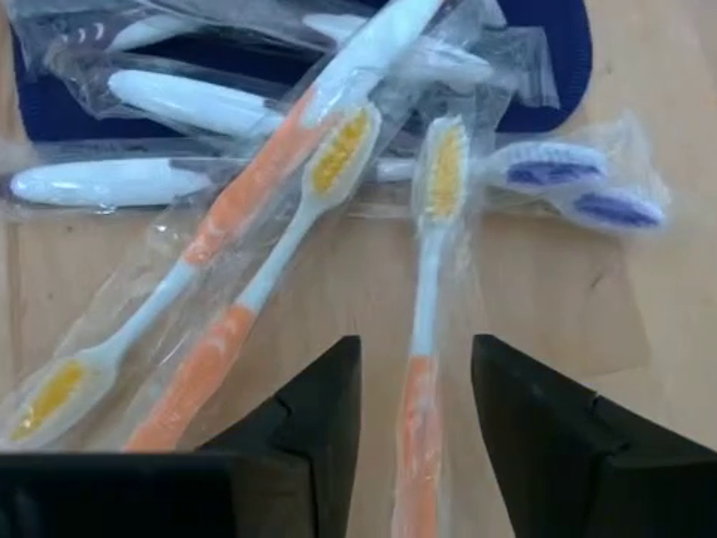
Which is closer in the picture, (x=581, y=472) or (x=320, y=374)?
(x=581, y=472)

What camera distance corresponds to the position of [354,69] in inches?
5.48

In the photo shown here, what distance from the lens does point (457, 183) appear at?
0.438 feet

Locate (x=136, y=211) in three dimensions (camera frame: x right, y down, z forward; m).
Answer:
(-0.069, -0.018, 0.151)

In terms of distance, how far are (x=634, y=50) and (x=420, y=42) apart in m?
0.079

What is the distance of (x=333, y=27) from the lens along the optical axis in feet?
0.496

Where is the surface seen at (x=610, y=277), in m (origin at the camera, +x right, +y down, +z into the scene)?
(0.079, 0.003, 0.149)

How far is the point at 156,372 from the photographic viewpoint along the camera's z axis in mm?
142

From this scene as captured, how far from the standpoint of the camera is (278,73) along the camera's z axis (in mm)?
155

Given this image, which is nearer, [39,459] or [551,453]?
[39,459]

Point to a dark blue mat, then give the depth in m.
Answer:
(568,60), 0.163 m

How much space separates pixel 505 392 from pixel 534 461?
0.013 m

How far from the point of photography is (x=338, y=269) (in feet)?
0.488

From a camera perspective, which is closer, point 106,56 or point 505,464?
point 505,464

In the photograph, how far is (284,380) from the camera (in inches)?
5.58

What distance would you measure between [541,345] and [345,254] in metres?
0.066

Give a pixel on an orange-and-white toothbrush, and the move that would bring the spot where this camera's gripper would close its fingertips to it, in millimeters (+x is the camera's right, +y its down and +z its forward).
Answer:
[423,299], offset (7, -10, 34)

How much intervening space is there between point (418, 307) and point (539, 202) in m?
0.050

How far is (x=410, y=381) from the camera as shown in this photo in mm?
139
